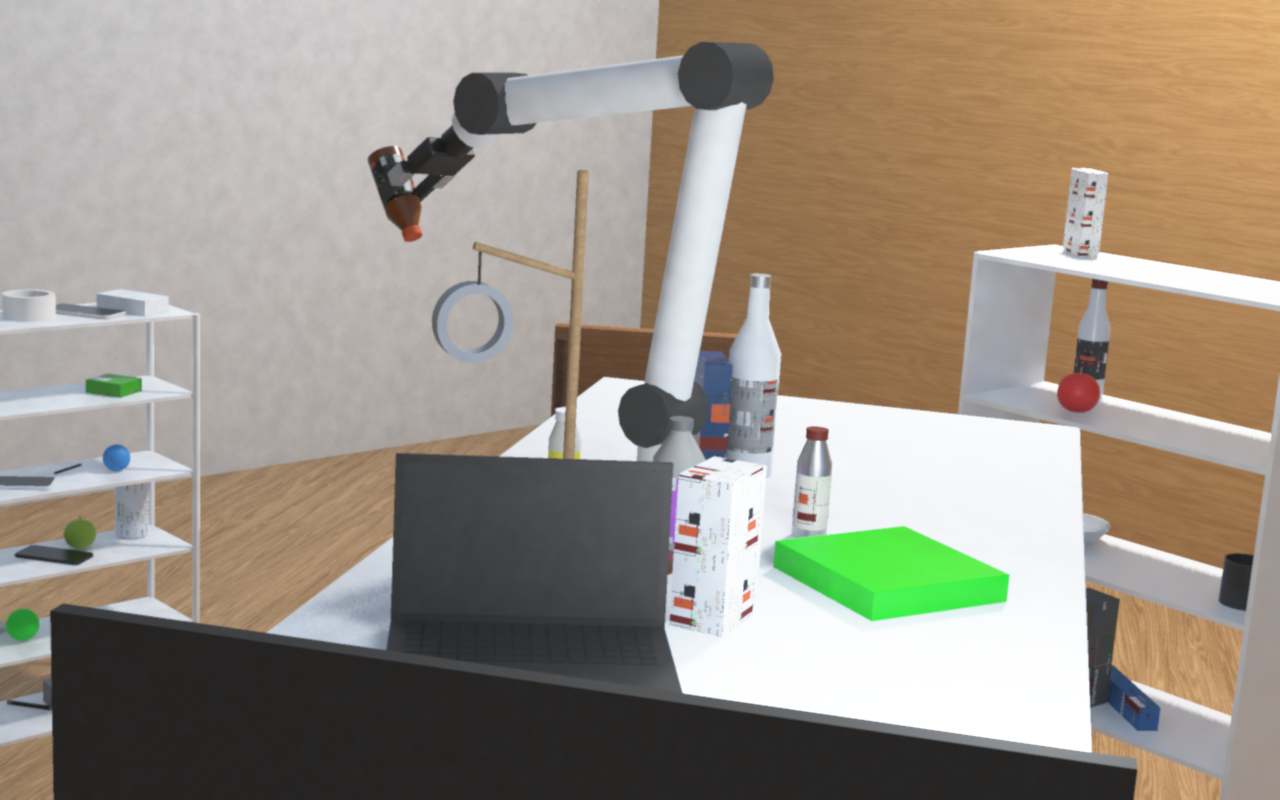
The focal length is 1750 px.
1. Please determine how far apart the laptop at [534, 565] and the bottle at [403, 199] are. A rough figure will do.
I'd say 1.0 meters.
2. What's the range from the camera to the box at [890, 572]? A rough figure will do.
Close to 2.1 meters.
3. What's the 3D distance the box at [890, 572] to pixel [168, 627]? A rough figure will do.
They're about 0.9 meters apart.
